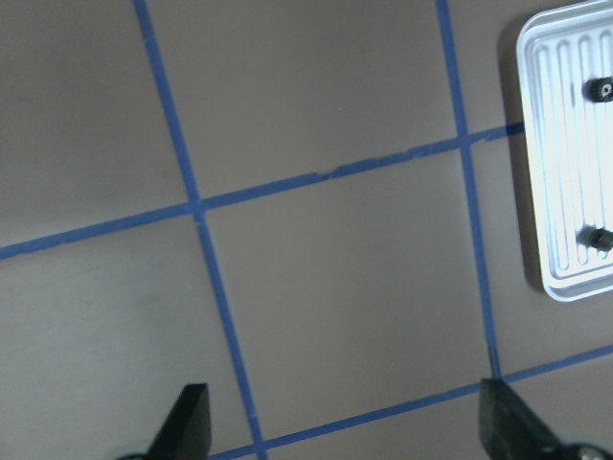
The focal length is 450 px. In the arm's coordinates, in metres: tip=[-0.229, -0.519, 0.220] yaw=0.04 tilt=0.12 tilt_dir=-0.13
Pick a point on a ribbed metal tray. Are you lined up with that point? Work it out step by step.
Ribbed metal tray: pixel (565, 45)
Where the gripper would land: (291, 262)
Error right in the picture ≈ 0.239 m
Error up in the picture ≈ 0.180 m
Picture right, in the arm's axes = (cos(yaw), sin(yaw)) = (cos(0.04), sin(0.04)) = (0.999, 0.040)
Picture up, in the arm's axes = (-sin(yaw), cos(yaw)) = (-0.040, 0.999)
Move = error right × picture right + error up × picture up = 0.239 × (0.999, 0.040) + 0.180 × (-0.040, 0.999) = (0.232, 0.189) m
New position = tip + move = (-0.229, -0.519) + (0.232, 0.189) = (0.003, -0.330) m
Distance to move = √(0.232² + 0.189²) = 0.299 m
Lined up (within 0.02 m)? 0.299 ≥ 0.02, so no
